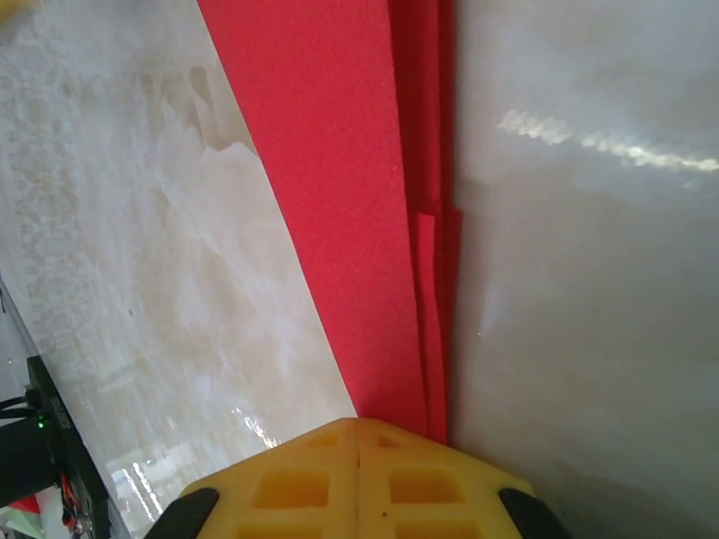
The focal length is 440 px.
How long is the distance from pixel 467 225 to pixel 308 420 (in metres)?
0.066

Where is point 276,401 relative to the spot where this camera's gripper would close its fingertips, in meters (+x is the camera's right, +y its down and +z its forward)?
(-0.023, -0.001, 0.025)

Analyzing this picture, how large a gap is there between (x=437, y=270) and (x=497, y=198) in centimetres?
1.5

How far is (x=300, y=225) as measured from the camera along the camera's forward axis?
9.3 centimetres

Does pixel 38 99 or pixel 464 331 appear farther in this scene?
pixel 38 99

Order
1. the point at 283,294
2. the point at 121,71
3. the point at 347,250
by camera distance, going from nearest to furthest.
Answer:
the point at 347,250 < the point at 283,294 < the point at 121,71

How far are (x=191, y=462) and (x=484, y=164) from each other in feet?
0.535

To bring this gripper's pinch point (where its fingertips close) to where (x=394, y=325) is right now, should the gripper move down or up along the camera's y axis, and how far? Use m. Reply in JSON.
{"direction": "up", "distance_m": 0.026}

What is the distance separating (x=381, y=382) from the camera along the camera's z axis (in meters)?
0.085

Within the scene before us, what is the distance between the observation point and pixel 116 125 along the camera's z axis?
0.164 meters

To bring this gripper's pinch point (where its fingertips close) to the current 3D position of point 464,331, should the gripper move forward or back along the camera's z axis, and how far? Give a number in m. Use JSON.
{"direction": "back", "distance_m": 0.021}

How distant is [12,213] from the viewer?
36.6cm

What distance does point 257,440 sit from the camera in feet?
0.426

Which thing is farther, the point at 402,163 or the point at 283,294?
the point at 283,294

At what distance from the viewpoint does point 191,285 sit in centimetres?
14.3

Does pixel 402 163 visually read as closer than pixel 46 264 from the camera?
Yes

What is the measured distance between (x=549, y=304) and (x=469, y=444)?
30 mm

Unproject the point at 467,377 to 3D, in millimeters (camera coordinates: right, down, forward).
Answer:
(18, 17, 74)

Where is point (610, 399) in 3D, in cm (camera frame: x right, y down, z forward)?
(3.3, 1.7, 5.8)

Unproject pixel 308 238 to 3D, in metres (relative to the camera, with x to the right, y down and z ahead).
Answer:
(-0.011, -0.007, 0.092)

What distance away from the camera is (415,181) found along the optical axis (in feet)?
0.234

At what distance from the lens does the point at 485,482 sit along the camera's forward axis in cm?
6.5

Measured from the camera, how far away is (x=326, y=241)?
8.8 cm

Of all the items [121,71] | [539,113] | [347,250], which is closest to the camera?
[539,113]

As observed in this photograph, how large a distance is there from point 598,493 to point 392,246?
0.048m

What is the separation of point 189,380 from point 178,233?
54 mm

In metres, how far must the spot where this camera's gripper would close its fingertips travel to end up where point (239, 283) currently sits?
0.054
